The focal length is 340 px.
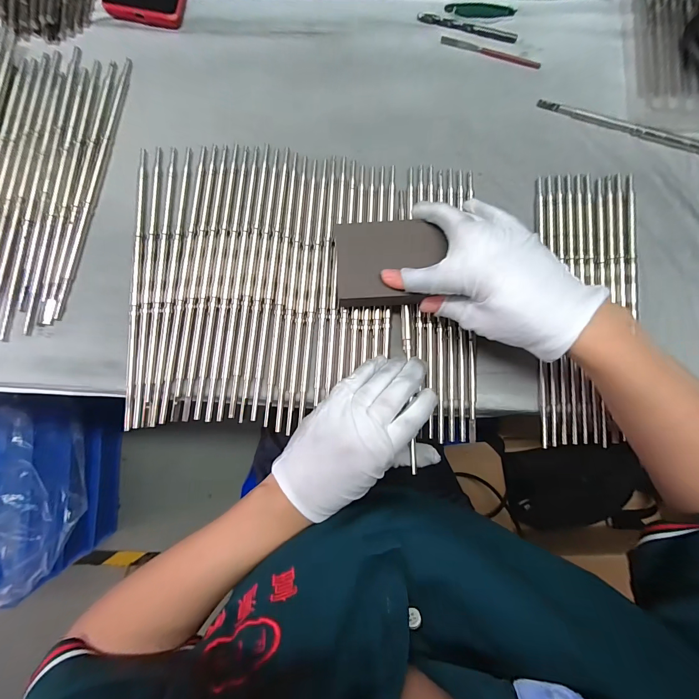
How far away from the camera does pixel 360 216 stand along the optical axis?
32.8 centimetres

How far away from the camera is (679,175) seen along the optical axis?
34.6cm

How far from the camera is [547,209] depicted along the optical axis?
13.31 inches

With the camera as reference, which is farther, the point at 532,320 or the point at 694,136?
the point at 694,136

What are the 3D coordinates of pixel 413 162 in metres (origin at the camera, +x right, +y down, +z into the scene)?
(0.064, -0.187, 0.337)

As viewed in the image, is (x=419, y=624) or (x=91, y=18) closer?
(x=419, y=624)

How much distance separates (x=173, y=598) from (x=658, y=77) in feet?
2.152

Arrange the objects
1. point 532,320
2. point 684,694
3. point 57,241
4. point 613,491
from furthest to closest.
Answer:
point 613,491 → point 57,241 → point 532,320 → point 684,694

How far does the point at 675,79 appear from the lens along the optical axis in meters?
0.347

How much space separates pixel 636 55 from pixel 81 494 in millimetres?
1163

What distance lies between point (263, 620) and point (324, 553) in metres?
0.054

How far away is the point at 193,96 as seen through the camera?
0.331 meters

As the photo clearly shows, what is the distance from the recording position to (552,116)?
13.75 inches

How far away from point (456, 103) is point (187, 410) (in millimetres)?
403

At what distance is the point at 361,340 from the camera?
1.037 ft

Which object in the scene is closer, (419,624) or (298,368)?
(419,624)

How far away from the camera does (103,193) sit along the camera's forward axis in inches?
12.55

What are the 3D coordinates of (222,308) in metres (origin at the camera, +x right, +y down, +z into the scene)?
(-0.119, -0.038, 0.313)

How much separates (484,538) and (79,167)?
469mm

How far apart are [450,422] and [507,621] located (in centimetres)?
15.1

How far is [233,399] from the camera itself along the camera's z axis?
0.305m

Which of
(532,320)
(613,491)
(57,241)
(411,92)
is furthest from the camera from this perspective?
(613,491)

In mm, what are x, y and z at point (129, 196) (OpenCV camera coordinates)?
(-208, -145, 318)
